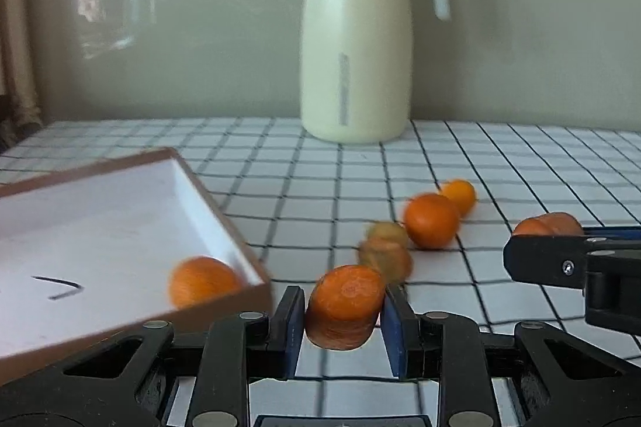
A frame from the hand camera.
### If the tray located at 69,258 were shoved to the right across the picture, would it head toward the edge or the middle?
the middle

### To push the fruit located at 432,219 aside, should the gripper travel along the left or right part of the frame?
right

